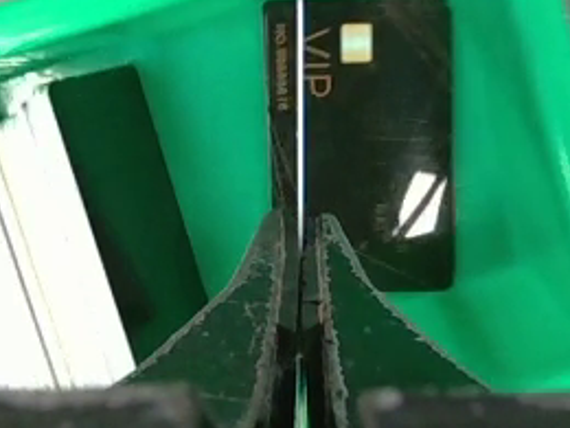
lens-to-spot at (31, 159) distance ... 20.3 centimetres.
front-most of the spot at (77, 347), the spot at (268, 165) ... The spot at (77, 347).
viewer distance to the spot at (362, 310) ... 10.2 centimetres.
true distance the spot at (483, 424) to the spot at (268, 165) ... 22.4 centimetres.
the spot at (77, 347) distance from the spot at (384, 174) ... 10.0 centimetres.
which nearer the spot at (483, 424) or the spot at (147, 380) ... The spot at (483, 424).
